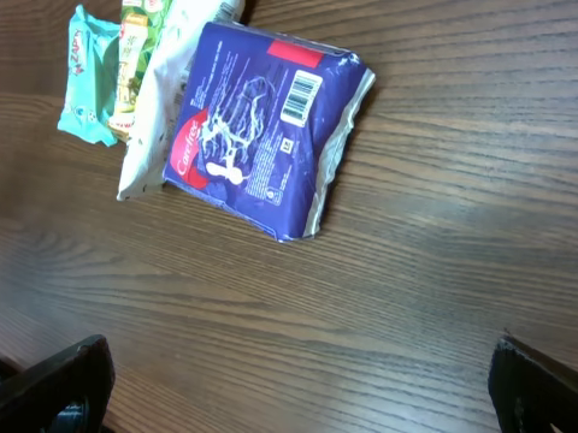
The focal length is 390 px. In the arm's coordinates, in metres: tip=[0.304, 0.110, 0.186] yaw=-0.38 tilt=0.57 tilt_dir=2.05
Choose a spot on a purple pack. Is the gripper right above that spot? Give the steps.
Purple pack: pixel (260, 126)
Where the gripper would land: (423, 248)
Offset right in the picture: about -0.097 m
Offset up in the picture: about 0.081 m
Picture right, in the arm's axes = (cos(yaw), sin(yaw)) = (cos(-0.38), sin(-0.38)) = (0.929, -0.371)
Picture up, in the arm's axes = (-sin(yaw), cos(yaw)) = (0.371, 0.929)
Move = offset right * picture right + offset up * picture up = -0.097 * (0.929, -0.371) + 0.081 * (0.371, 0.929) = (-0.060, 0.111) m
Goal = tip + move = (0.304, 0.110) + (-0.060, 0.111) = (0.244, 0.221) m
Distance to move = sqrt((-0.060)^2 + 0.111^2) = 0.126 m
Lined up (within 0.02 m)? 0.126 >= 0.02, so no
